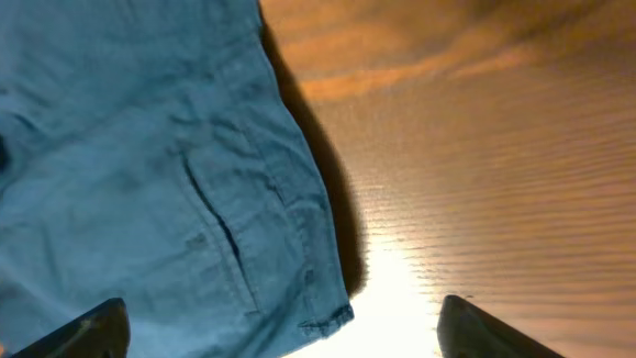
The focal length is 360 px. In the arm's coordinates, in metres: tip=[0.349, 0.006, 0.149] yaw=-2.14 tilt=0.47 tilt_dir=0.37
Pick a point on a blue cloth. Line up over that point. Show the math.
Blue cloth: pixel (122, 149)
Going straight down, the gripper lands at: (373, 212)
Error right in the image ≈ -0.219 m
Error up in the image ≈ 0.039 m
Image right, in the arm's axes = (cos(yaw), sin(yaw)) = (cos(-2.14), sin(-2.14)) = (-0.539, -0.842)
Image up, in the arm's axes = (-sin(yaw), cos(yaw)) = (0.842, -0.539)
Move = error right * image right + error up * image up = -0.219 * (-0.539, -0.842) + 0.039 * (0.842, -0.539) = (0.151, 0.163) m
Goal = tip + move = (0.349, 0.006) + (0.151, 0.163) = (0.500, 0.169) m
Distance to move = sqrt(0.151^2 + 0.163^2) = 0.222 m
Lined up already (within 0.02 m)? 0.222 >= 0.02, so no
